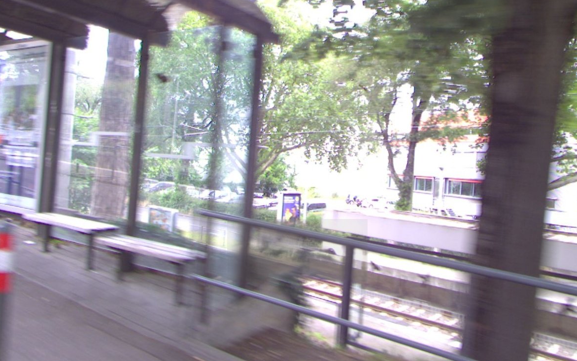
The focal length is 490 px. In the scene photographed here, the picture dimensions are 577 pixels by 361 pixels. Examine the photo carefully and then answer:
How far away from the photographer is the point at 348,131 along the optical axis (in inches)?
1541

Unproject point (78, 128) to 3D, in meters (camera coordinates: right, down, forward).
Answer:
(-7.79, -1.90, 19.09)

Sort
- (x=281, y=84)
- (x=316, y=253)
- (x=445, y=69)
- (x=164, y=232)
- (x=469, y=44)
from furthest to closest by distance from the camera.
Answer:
1. (x=281, y=84)
2. (x=316, y=253)
3. (x=164, y=232)
4. (x=469, y=44)
5. (x=445, y=69)

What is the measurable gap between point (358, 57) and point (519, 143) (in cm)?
649

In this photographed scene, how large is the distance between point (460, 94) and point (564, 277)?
127 inches

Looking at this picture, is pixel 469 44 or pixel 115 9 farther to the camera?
pixel 115 9

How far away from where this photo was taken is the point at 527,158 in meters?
2.98

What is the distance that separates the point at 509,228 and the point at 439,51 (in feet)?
3.98

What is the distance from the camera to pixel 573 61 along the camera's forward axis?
2.98 m

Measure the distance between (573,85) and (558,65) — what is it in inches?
6.4

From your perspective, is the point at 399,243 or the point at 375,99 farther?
the point at 375,99

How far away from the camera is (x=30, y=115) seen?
6.17 meters

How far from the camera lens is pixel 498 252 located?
3.04 metres

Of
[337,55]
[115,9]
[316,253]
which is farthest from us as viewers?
[316,253]

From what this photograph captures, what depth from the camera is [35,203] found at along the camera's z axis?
19.5 feet

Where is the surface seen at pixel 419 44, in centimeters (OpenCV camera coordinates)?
(74, -74, 267)

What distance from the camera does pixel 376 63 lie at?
30.7 feet

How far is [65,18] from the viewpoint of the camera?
4.30 meters

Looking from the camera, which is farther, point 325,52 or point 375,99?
point 375,99

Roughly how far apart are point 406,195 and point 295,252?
33.5 ft

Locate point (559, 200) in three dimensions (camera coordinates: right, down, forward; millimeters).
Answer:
(1787, 131, 3044)

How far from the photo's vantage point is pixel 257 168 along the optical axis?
4.07 metres

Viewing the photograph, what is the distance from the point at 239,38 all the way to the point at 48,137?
3137mm
